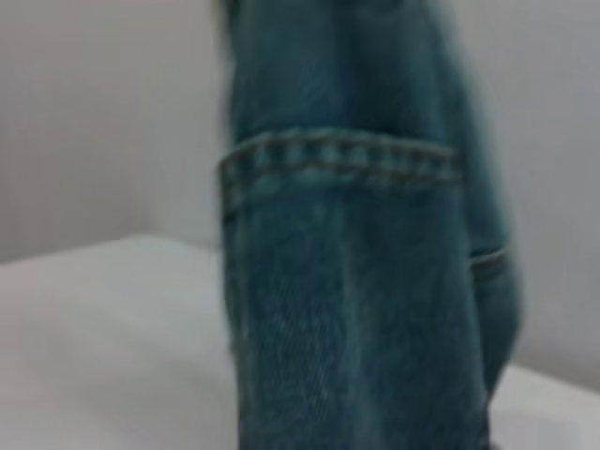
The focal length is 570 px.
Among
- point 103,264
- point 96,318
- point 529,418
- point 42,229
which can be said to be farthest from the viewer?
point 42,229

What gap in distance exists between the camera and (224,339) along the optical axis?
444 mm

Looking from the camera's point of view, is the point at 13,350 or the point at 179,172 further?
the point at 179,172

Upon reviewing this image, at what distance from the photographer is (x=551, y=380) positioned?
0.387 metres

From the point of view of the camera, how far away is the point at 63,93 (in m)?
0.753

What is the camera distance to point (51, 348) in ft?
1.411

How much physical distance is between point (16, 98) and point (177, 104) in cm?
34.0

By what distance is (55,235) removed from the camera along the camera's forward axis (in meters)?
0.864

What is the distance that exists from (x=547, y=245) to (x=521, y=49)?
13.2 cm

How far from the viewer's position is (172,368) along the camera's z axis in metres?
0.400

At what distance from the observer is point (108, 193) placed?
0.754 metres

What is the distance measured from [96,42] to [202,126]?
0.633 ft

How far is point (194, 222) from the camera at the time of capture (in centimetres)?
66.8

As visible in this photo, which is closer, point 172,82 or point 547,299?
point 547,299

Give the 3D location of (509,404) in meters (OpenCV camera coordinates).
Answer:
(0.126, 0.111, 0.356)

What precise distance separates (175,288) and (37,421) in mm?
217

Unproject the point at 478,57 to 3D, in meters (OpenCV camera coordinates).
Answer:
(0.116, -0.113, 0.384)

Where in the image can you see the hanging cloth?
(356, 280)
